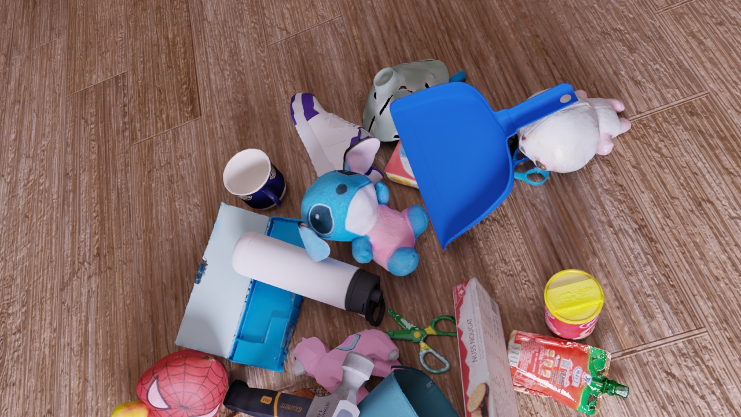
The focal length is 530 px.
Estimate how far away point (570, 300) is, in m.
0.648
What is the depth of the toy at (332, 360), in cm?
76.0
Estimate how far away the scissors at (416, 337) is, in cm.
77.5
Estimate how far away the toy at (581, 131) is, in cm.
79.9
